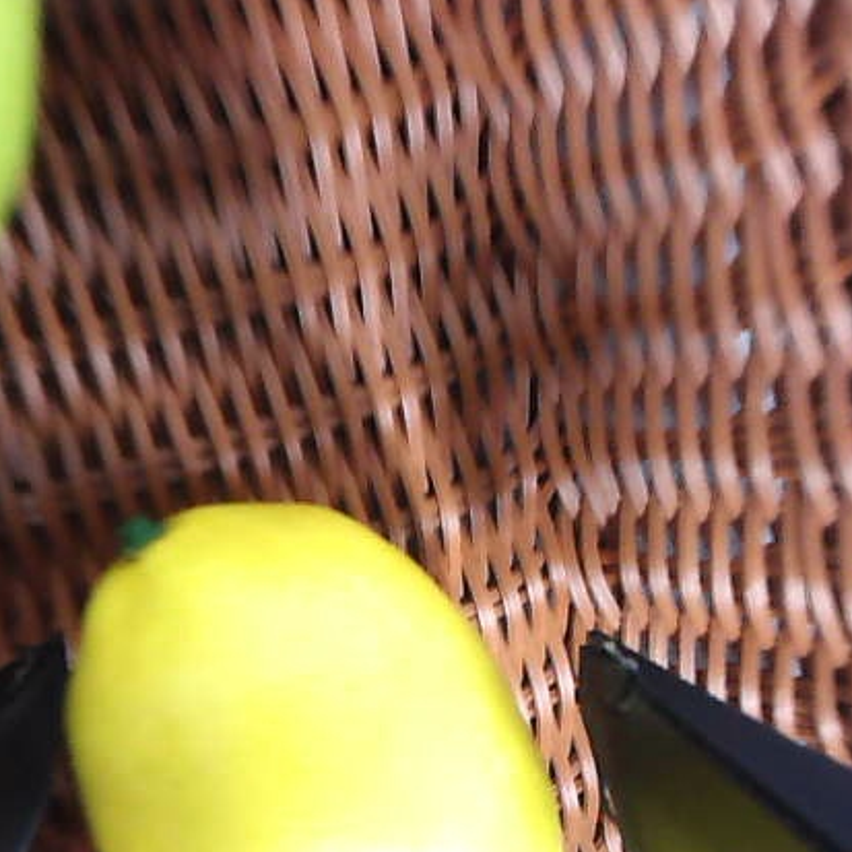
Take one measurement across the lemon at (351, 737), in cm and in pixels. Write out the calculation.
Real size ≈ 5.7 cm
Opposite edges: (69, 737), (531, 737)
Size in the image = 531 − 69 = 462 px
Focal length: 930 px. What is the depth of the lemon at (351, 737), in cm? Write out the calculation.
Depth = focal length × real size / size in the image = 930 × 5.7 / 462 = 11.5 cm
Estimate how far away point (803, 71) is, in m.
0.116
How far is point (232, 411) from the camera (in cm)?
14.9
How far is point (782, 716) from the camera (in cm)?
15.2
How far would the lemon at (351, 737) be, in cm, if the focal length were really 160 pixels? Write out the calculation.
Depth = focal length × real size / size in the image = 160 × 5.7 / 462 = 2.0 cm
